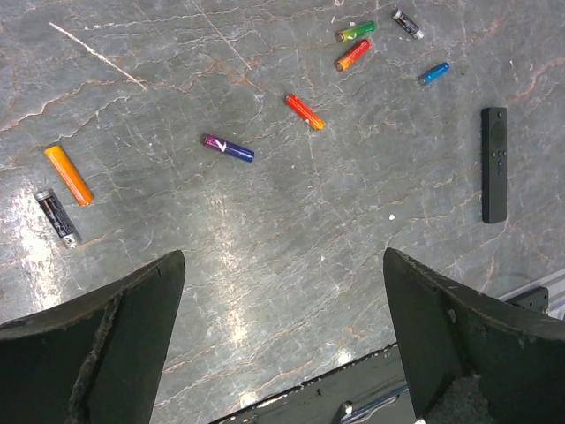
Input: Range to point (216, 335)? Give it in millimeters. Format: JSON
Output: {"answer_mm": 304}
Input: what depth is point (246, 368) at
Give it in millimeters. Format: JSON
Output: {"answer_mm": 321}
Input: Compute the depth of the remote control at (493, 164) in camera coordinates. Give it in millimeters. Format: JSON
Output: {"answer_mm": 446}
Input: By how much does the camera's distance to point (215, 329) exceed its distance to point (145, 405)? Give it in millimeters. Format: JSON
Output: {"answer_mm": 194}
